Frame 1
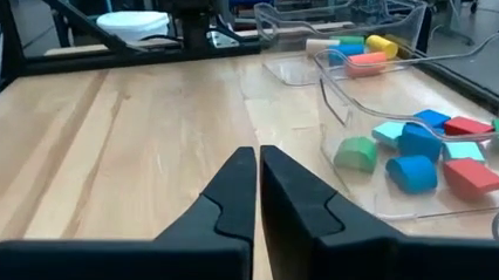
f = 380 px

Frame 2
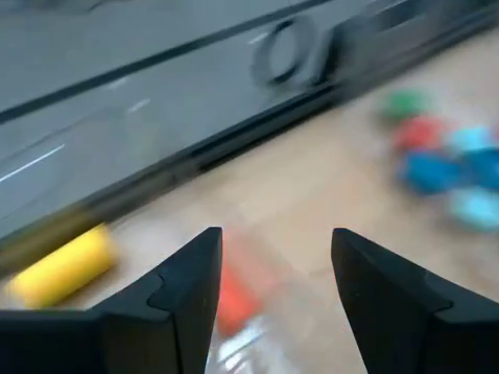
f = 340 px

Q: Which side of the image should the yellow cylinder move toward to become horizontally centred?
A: Right
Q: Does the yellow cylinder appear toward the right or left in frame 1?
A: Right
